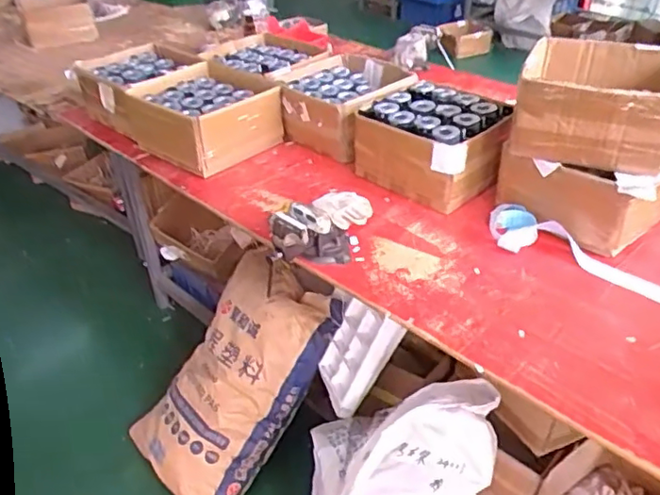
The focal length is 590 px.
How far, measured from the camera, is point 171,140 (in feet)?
5.229

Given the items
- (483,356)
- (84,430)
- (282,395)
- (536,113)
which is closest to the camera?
(483,356)

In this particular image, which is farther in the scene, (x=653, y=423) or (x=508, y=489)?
(x=508, y=489)

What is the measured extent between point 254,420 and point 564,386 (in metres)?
0.836

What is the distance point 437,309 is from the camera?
1.142 m

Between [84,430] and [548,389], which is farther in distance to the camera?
[84,430]

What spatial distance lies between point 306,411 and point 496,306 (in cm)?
68.0

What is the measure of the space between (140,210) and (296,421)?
997mm

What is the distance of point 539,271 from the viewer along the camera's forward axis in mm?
1244

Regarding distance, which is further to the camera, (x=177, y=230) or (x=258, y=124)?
(x=177, y=230)

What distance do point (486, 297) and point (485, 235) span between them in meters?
0.198

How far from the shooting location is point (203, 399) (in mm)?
1567

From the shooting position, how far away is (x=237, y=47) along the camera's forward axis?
1964 mm

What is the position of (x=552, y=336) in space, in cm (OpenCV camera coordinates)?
(40.5, 16.1, 107.3)

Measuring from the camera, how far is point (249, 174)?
62.52 inches

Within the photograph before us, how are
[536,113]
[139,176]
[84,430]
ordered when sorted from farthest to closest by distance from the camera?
[139,176] → [84,430] → [536,113]

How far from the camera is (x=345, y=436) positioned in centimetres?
142.5

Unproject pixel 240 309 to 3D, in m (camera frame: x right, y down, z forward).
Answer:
(-0.244, 0.171, 1.626)

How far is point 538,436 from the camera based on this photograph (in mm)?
1315

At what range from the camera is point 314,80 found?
67.85 inches

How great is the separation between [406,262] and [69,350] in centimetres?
137.0

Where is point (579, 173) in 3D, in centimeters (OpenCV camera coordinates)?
(52.5, -15.5, 124.5)

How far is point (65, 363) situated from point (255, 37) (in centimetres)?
129.8
